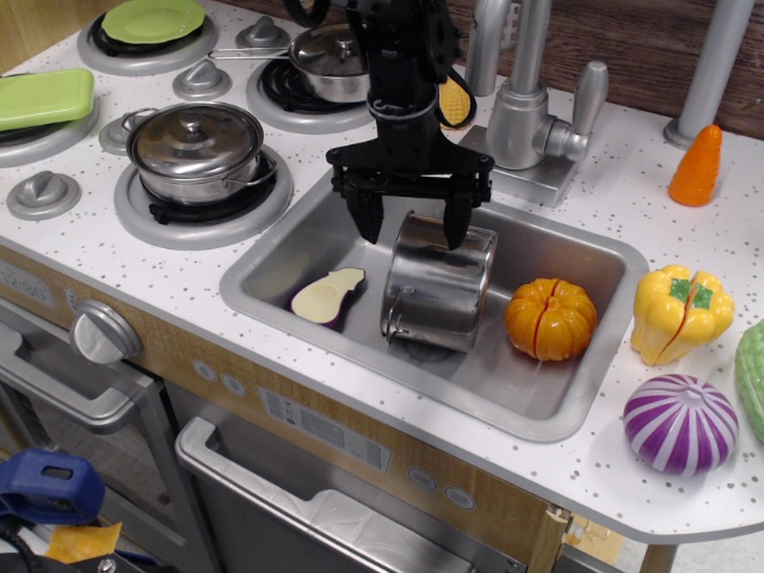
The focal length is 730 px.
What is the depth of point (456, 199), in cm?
43.7
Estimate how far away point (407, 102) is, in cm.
39.2
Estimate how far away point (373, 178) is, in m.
0.455
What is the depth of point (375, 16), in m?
0.354
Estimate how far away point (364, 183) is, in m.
0.453
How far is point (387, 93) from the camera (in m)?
0.393
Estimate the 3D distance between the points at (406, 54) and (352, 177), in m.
0.102
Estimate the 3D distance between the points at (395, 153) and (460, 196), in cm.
4.7
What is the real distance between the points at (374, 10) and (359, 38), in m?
0.037
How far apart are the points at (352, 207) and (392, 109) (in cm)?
8.4
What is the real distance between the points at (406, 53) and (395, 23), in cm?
2.9
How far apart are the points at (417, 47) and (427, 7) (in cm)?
3.0
